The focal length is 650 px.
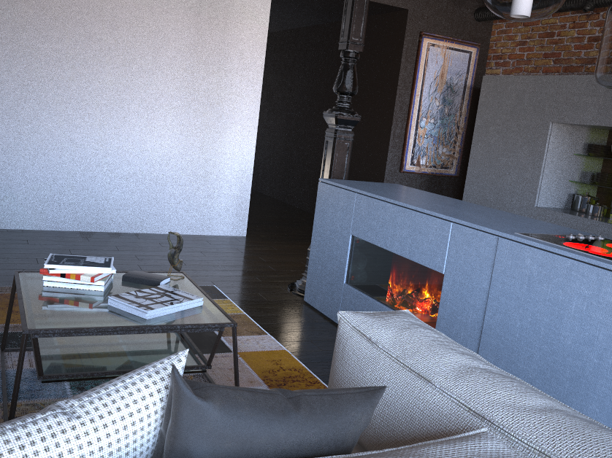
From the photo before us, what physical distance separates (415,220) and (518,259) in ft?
2.34

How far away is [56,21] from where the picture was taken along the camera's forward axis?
17.2 feet

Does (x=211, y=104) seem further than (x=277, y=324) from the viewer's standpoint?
Yes

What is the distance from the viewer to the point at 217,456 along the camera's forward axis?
1078mm

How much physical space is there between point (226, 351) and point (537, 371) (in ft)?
4.92

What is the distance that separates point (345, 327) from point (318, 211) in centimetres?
230

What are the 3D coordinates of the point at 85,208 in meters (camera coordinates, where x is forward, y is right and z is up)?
(5.65, -1.93, 0.18)

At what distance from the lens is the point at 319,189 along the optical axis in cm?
418

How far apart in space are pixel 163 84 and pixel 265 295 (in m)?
2.40

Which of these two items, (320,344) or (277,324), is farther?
(277,324)

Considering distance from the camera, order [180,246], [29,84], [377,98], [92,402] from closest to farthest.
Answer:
[92,402] → [180,246] → [29,84] → [377,98]

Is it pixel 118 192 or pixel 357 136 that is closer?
pixel 118 192

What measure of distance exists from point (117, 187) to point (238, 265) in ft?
4.70

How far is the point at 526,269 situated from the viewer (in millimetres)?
2581

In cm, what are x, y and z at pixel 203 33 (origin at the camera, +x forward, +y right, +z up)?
(579, -92, 175)

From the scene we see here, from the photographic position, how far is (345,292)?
12.6ft

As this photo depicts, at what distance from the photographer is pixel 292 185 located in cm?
898

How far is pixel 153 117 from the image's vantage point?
5.74 m

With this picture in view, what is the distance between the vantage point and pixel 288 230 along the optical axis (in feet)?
23.0

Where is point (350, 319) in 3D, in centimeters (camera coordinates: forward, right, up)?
(193, 13, -27)

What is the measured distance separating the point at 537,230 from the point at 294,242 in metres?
3.63

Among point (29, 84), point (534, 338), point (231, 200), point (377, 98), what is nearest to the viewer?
point (534, 338)

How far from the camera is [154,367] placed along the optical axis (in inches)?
45.3
